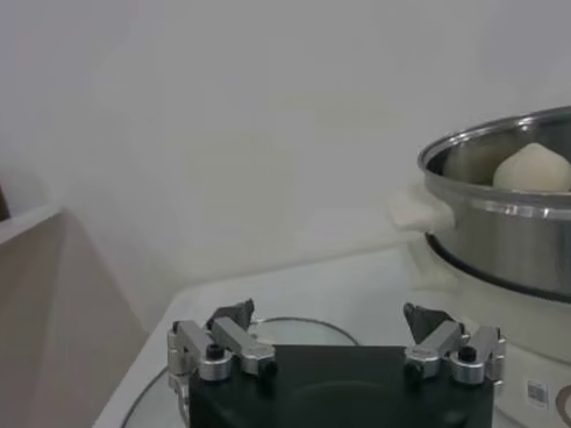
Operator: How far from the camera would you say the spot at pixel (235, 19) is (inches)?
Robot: 22.8
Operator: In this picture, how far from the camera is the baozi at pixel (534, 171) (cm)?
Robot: 37.1
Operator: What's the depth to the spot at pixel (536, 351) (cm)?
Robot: 26.3
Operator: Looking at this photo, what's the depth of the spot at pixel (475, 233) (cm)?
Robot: 26.8
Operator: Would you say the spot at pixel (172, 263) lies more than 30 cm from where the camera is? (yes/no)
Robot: Yes
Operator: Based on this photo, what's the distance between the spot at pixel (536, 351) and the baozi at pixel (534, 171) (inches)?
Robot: 7.6
